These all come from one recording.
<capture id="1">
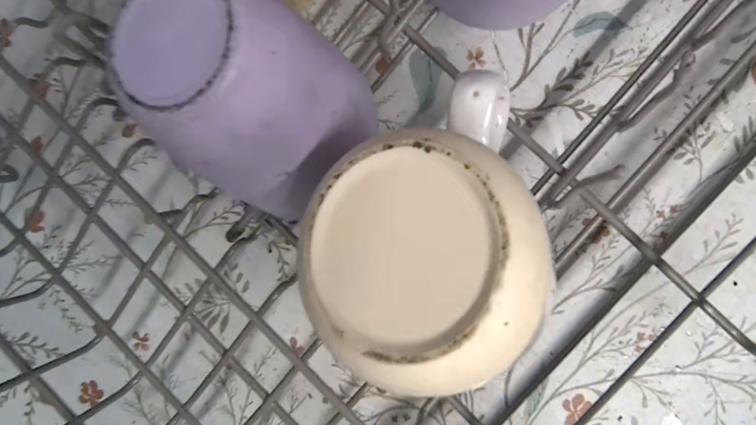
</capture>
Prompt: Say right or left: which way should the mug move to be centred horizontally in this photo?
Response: right

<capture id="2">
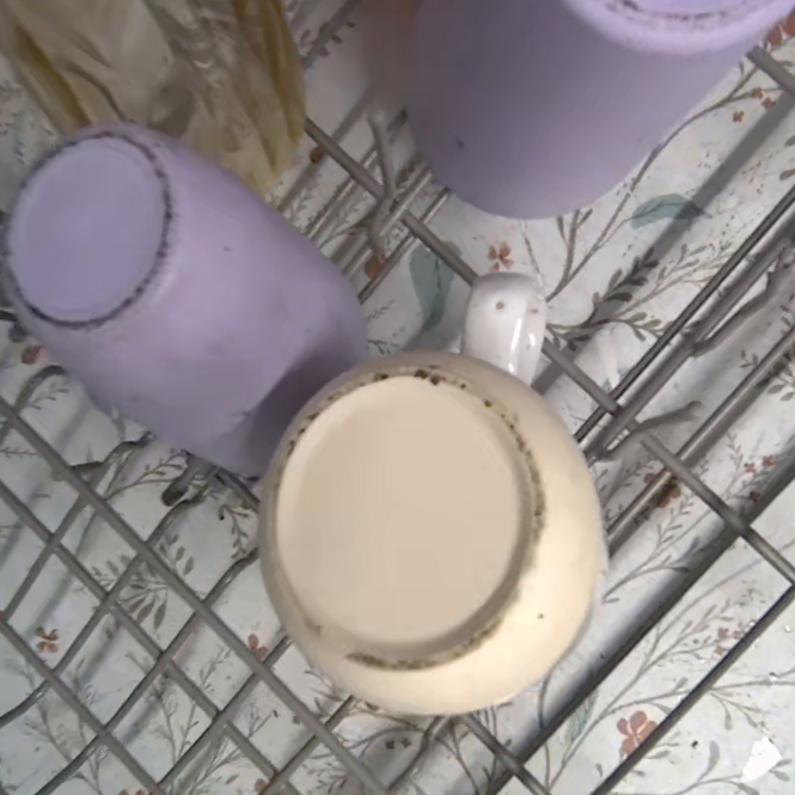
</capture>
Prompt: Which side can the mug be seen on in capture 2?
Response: left

